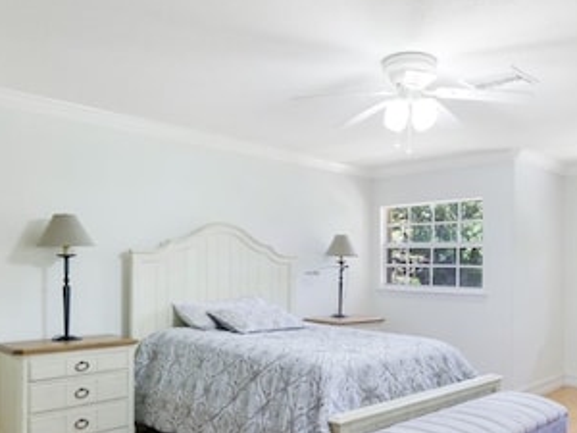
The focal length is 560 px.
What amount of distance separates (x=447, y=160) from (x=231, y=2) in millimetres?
3504

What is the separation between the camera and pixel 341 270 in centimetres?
571

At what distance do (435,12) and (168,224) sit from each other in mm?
2900

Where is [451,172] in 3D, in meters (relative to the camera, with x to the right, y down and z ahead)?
(1.63, -0.43, 5.46)

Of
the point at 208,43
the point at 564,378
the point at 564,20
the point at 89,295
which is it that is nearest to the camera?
the point at 564,20

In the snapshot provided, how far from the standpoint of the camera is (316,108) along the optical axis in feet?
12.8

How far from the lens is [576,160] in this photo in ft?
17.2

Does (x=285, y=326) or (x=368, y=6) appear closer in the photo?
(x=368, y=6)

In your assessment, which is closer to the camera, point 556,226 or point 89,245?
point 89,245

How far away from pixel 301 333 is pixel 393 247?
7.57ft

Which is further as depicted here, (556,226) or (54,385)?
(556,226)

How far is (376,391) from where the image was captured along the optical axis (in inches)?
118

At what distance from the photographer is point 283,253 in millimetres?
5370

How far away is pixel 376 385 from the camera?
9.92 ft

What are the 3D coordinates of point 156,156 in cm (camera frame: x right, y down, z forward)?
(-99, -44, 461)

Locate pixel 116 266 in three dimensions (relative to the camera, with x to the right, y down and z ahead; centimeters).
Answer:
(-124, 39, 433)

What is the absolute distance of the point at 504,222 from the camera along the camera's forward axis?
193 inches

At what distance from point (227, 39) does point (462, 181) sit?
3243 millimetres

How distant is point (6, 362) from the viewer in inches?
141

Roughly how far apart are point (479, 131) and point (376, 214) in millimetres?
2028

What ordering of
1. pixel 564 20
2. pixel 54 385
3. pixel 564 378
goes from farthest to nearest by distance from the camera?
pixel 564 378, pixel 54 385, pixel 564 20

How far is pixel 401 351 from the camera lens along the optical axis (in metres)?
3.35

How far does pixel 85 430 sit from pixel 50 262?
3.79 feet
